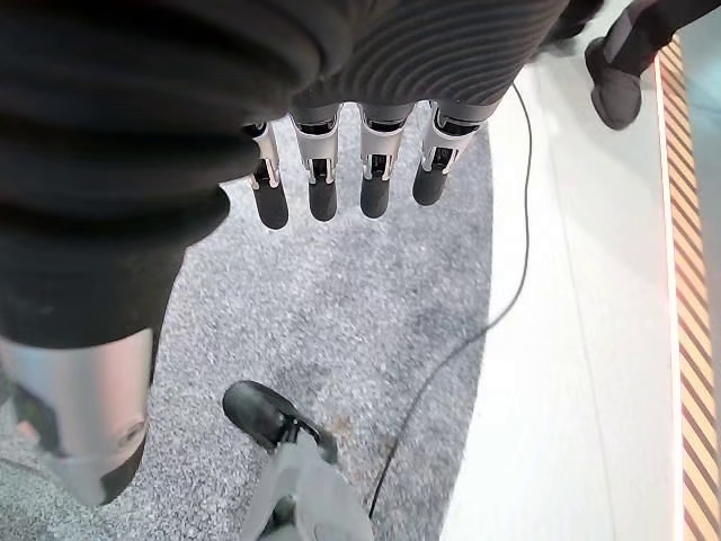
Depth-wise, of point (695, 65) and point (443, 52), the nearer is point (443, 52).
From the camera's viewpoint, the closer of point (585, 254) and point (285, 404) is point (285, 404).
From point (285, 404) to point (695, 65) it is 152.6 cm.
